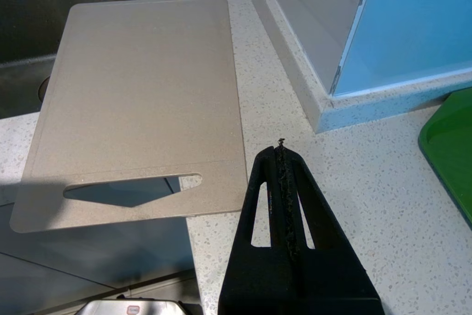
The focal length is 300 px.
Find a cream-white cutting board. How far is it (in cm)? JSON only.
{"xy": [138, 106], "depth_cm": 38.4}
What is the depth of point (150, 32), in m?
0.45
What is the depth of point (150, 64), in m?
0.42
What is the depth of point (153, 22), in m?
0.46
